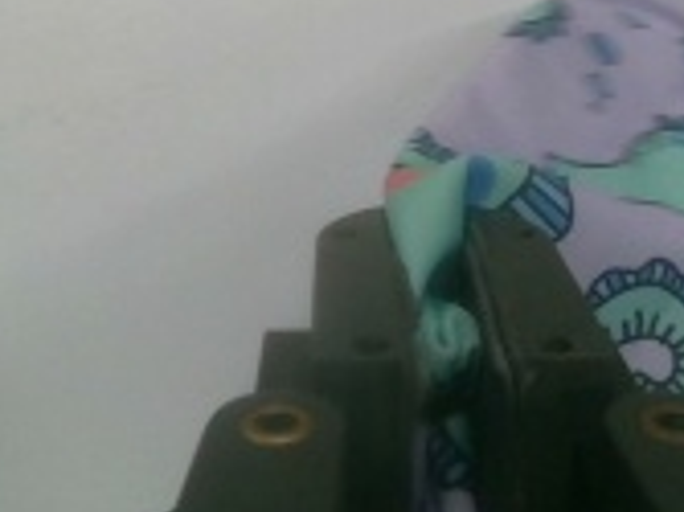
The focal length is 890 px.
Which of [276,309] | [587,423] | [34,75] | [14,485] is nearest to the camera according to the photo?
[587,423]

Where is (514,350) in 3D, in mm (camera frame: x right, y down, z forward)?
(15, 8, 80)

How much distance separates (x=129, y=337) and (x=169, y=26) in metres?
0.080

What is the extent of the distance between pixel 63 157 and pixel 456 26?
0.324 ft

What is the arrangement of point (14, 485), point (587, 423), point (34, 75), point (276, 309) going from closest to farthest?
point (587, 423)
point (14, 485)
point (276, 309)
point (34, 75)

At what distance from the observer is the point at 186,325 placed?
0.166 metres

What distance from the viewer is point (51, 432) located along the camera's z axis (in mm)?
152

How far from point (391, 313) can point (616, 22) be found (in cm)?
14.6

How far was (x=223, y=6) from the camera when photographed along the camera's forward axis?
210 millimetres

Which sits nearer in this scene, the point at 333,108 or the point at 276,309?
the point at 276,309

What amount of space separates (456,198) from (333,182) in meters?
0.071

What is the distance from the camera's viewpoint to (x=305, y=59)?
0.670 ft

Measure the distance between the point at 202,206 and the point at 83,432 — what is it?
0.051 meters

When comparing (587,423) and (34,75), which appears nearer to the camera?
(587,423)

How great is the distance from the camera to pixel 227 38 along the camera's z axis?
205mm

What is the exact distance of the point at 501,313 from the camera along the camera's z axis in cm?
8.7

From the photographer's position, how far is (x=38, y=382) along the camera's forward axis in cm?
15.6

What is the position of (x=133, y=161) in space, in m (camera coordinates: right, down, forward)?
(-0.043, -0.020, 0.183)

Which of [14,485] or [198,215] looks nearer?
[14,485]

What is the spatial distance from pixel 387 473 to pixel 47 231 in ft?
0.374

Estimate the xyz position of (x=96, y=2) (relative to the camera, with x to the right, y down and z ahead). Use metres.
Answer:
(-0.057, -0.059, 0.206)

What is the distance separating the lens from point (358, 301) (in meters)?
0.090

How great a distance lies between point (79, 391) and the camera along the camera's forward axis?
157 millimetres
